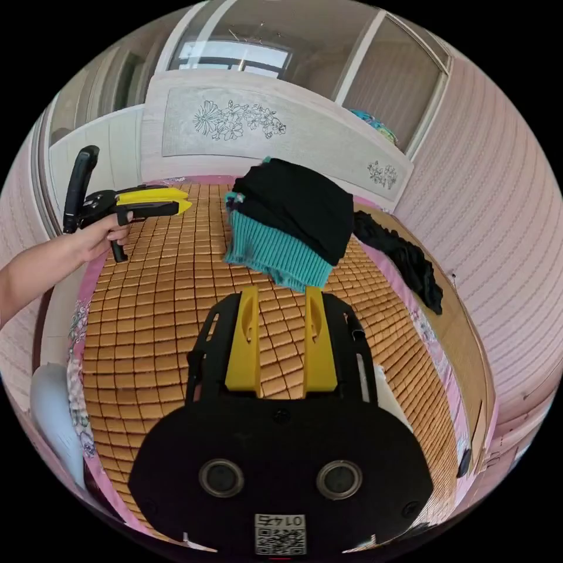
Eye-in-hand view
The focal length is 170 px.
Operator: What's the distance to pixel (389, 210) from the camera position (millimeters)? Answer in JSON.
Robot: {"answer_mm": 1121}
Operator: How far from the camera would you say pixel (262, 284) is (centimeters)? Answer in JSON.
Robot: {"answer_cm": 34.6}
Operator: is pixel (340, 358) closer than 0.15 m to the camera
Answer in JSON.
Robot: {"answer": true}
